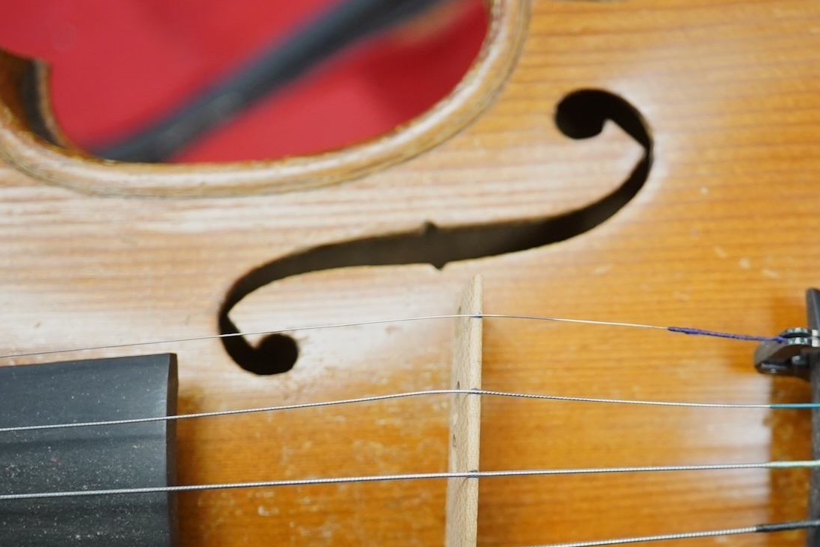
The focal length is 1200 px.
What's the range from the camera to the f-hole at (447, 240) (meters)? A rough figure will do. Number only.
0.18
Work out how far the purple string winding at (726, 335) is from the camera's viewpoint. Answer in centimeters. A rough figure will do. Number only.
16
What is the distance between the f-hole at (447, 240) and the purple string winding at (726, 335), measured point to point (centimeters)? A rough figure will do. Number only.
4
